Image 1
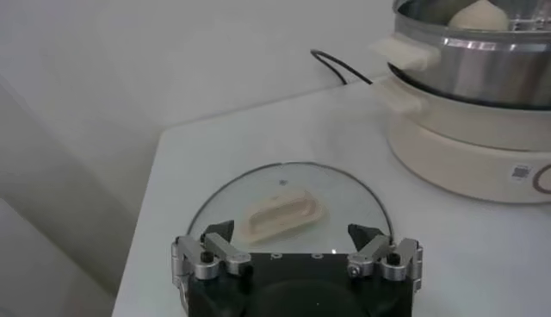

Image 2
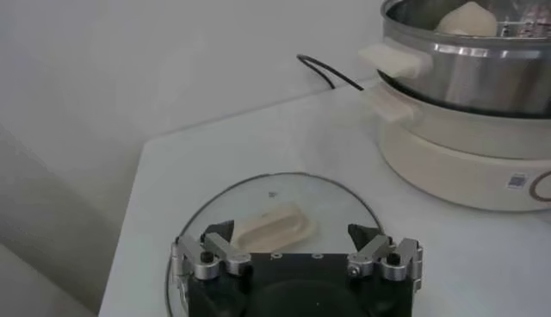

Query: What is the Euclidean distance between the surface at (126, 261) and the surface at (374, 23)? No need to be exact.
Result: 66 centimeters or so.
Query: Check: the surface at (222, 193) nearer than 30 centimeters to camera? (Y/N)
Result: N.
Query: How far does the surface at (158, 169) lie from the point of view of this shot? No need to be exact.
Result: Roughly 55 centimeters from the viewpoint.
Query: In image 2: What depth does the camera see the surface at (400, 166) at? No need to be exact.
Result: The depth is 41 centimeters.
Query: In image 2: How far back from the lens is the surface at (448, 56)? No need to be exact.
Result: Around 27 centimeters.
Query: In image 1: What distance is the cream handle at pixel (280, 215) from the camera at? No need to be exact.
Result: 37 centimeters, roughly.
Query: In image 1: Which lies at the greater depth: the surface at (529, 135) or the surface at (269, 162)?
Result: The surface at (269, 162), it's more distant.
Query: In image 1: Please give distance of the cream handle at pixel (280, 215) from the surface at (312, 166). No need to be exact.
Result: I get 14 centimeters.
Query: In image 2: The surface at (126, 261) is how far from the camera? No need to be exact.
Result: It's 40 centimeters away.
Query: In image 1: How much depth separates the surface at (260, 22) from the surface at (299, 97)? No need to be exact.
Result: 10 centimeters more distance.
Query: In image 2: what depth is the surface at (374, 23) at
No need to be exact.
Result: About 62 centimeters from the camera.
